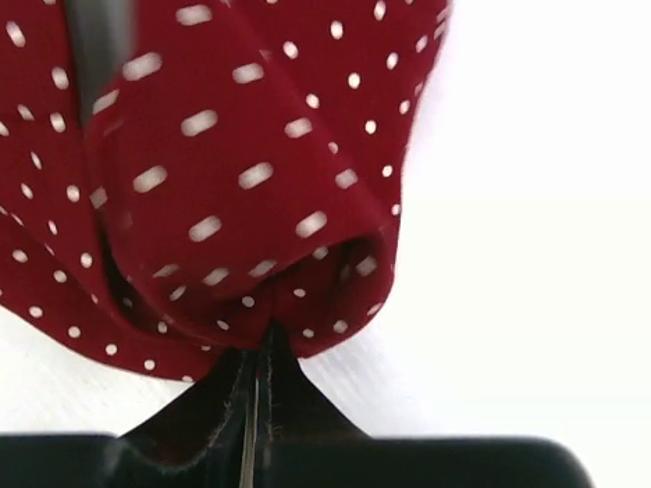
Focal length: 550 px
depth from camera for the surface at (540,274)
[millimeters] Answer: 210 millimeters.
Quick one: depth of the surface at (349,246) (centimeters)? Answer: 16.7 centimeters.
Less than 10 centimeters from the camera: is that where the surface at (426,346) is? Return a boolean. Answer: False
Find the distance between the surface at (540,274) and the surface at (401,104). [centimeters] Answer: 8.6 centimeters.
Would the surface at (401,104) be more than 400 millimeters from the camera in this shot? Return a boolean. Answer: False
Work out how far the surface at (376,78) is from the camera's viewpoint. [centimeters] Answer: 17.2 centimeters.
